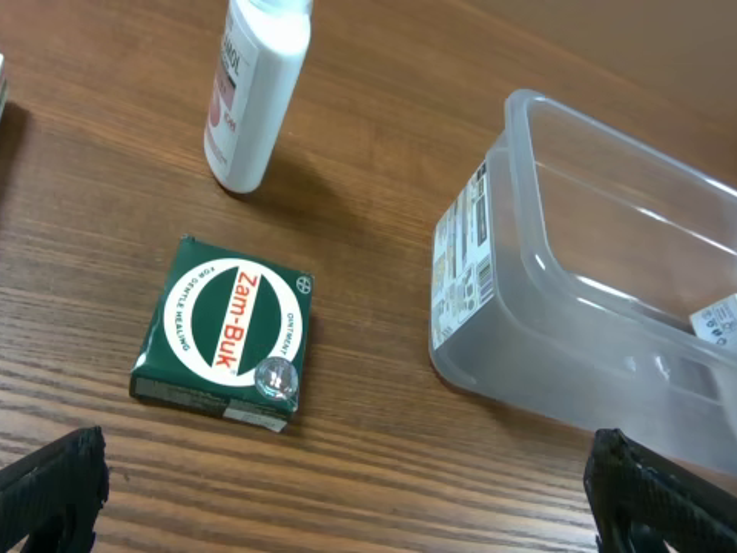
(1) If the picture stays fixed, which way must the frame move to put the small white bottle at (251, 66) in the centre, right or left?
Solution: left
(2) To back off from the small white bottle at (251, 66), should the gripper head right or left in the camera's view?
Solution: right
